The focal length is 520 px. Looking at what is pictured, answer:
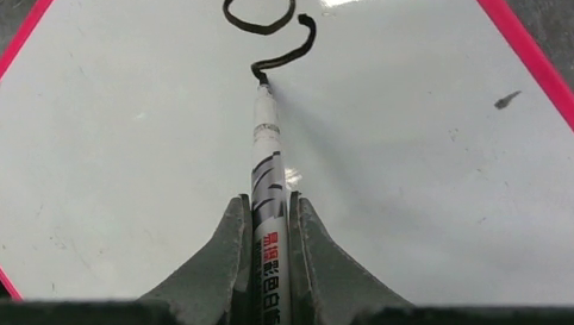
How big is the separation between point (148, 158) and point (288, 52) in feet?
0.265

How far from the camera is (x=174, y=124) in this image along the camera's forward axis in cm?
20.9

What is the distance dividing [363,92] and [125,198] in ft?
0.400

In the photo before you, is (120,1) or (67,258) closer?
(120,1)

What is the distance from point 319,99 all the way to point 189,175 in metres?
0.067

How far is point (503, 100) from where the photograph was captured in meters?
0.155

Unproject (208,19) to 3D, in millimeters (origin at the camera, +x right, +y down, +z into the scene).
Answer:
(-29, -53, 188)

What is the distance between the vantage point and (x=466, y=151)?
0.165 meters

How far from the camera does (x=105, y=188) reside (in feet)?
0.772

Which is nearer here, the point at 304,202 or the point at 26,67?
the point at 304,202

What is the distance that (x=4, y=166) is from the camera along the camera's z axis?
26.2 centimetres

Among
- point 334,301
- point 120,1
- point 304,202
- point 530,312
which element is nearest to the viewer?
point 530,312

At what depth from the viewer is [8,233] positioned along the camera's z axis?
277 mm

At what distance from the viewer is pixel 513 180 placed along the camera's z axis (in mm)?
162

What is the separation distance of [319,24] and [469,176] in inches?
2.77

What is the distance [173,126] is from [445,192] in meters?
0.109

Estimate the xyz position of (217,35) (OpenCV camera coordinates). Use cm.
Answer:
(-2.6, -4.7, 18.9)

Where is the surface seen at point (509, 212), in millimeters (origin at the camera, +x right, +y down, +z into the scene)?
(71, 16, 166)

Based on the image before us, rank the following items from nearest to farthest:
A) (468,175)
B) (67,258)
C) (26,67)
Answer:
(468,175) → (26,67) → (67,258)

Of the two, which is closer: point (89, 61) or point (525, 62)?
point (525, 62)

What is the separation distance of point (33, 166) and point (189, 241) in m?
0.093

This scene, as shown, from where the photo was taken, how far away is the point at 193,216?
0.720 ft

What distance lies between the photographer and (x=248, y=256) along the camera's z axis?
98 millimetres
